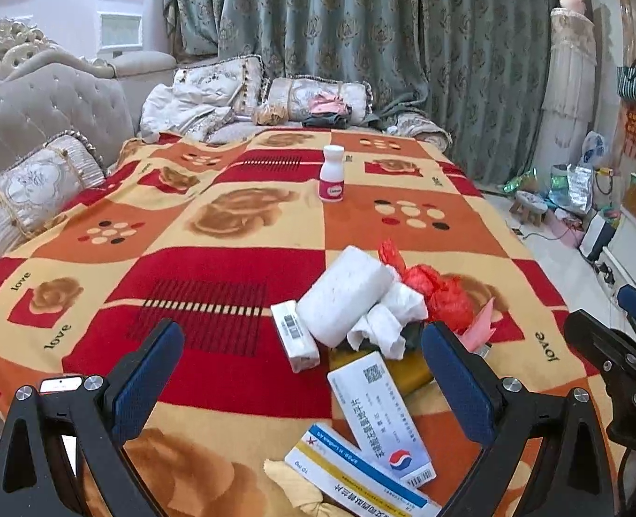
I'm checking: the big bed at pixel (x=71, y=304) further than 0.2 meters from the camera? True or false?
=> True.
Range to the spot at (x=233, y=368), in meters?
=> 0.266 meters.
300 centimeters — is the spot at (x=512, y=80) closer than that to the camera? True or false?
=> True.
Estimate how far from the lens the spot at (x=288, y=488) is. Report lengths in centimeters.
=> 16.7 centimeters.
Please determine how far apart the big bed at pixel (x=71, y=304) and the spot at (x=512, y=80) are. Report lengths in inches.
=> 107.5 inches.
